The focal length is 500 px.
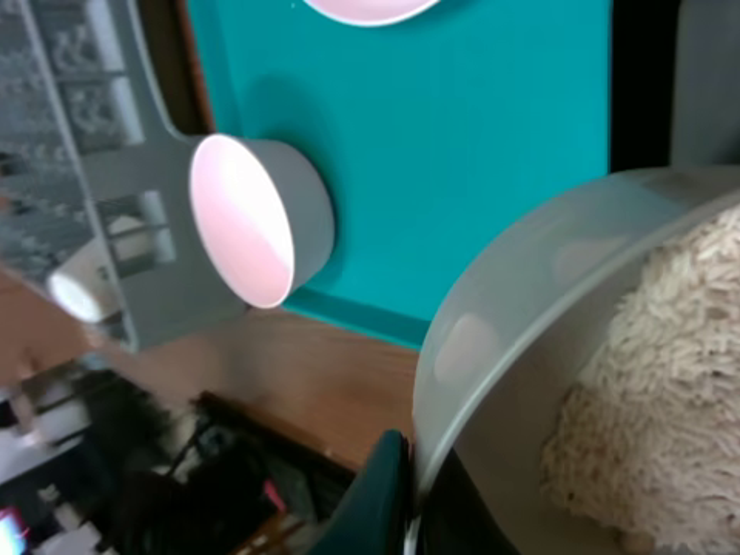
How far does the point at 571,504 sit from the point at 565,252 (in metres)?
0.087

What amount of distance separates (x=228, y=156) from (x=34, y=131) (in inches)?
18.39

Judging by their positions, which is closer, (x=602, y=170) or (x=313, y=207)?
(x=602, y=170)

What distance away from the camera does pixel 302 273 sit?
0.330 m

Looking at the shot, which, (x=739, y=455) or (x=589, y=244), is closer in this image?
(x=589, y=244)

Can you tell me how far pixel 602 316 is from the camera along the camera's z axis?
122 mm

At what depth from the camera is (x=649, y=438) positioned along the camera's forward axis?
122 millimetres

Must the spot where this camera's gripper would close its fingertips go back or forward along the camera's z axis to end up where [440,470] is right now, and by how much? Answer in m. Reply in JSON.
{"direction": "back", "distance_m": 0.021}

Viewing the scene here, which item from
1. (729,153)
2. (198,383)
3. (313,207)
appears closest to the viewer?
(729,153)

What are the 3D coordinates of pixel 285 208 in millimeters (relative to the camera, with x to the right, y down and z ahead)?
(-49, -41, 302)

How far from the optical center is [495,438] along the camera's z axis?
12.4 cm

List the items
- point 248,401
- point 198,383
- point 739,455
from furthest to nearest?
point 198,383, point 248,401, point 739,455

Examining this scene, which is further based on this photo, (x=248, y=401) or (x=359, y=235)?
(x=248, y=401)

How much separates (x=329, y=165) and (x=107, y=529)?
363 millimetres

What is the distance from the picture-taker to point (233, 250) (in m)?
0.391

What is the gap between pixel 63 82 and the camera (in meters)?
0.356

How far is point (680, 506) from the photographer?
0.120 m

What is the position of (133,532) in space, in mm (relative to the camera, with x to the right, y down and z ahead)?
(-201, 219, 444)

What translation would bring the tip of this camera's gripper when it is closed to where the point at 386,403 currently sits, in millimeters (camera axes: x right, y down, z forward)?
(6, 63, 293)

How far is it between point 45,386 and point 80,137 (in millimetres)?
2789

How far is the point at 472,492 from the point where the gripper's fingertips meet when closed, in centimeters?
2.7

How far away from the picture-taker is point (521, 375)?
0.122 meters

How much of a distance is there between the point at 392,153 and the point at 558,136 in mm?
102

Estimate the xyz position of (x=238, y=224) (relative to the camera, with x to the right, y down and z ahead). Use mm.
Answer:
(-99, -41, 392)

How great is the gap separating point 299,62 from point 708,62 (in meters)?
0.232

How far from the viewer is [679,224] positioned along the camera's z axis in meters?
0.061

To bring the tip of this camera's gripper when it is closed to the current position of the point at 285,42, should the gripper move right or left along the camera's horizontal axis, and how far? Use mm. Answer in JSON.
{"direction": "left", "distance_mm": 61}
